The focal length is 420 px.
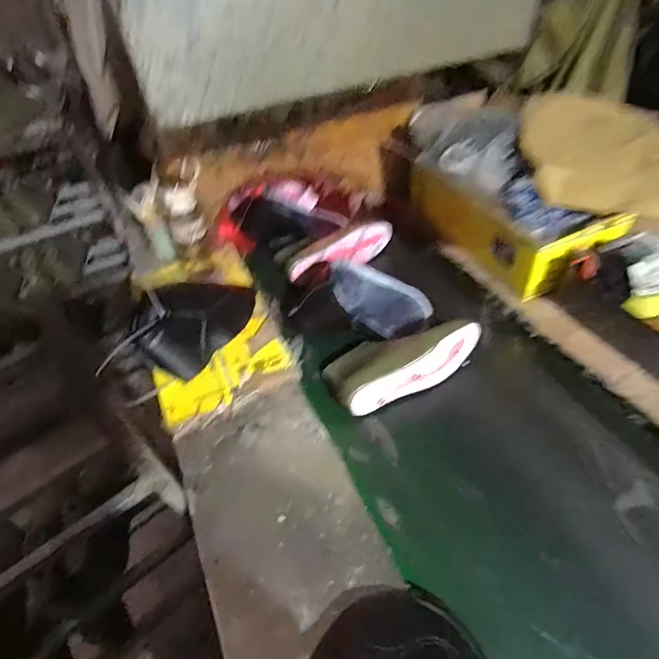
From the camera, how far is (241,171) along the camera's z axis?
89.9 cm

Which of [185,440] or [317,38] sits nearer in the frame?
[317,38]

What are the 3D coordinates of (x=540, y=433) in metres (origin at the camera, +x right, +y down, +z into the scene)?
(0.328, 0.162, 0.645)

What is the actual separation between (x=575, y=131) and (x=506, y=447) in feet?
1.846

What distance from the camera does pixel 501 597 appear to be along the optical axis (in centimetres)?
51.6

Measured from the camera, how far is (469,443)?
0.652 meters

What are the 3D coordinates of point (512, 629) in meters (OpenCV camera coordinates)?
(0.217, 0.357, 0.494)

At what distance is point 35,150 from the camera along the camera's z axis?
1.097 meters

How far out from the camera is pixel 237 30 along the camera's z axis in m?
0.503

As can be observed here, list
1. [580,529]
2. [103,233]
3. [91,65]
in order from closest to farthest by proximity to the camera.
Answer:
[580,529], [91,65], [103,233]

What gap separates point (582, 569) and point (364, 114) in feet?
2.953

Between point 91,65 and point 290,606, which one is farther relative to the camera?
point 91,65

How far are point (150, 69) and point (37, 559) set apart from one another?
2.073 ft

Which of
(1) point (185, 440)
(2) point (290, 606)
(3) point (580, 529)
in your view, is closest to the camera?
(2) point (290, 606)

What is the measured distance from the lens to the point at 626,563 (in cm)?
53.8

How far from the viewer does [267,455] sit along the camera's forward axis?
63.4cm

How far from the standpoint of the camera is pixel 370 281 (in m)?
0.902

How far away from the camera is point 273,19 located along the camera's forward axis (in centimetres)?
50.7

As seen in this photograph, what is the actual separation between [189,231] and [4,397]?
3.093 ft

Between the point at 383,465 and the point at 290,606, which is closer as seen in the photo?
the point at 290,606

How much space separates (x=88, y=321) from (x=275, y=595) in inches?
48.19

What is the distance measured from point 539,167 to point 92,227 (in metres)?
1.240

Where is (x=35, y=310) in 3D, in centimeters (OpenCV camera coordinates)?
(-88.7, -5.6, 126.2)
